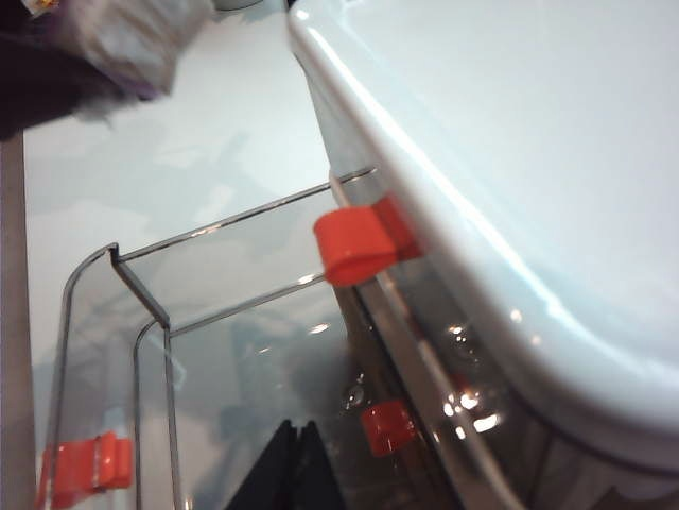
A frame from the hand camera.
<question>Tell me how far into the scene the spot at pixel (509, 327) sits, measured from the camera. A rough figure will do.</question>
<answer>Its depth is about 6 cm.</answer>
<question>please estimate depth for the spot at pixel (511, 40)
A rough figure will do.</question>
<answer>Estimated at 11 cm.</answer>
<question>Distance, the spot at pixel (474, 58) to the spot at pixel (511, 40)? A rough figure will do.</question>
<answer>They're about 1 cm apart.</answer>
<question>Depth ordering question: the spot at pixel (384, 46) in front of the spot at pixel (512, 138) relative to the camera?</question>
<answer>no</answer>
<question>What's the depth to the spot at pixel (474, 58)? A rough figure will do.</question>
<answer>Estimated at 10 cm.</answer>
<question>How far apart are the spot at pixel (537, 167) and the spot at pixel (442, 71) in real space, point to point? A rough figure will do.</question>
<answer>I get 4 cm.</answer>
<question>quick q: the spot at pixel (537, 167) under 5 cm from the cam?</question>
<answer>no</answer>
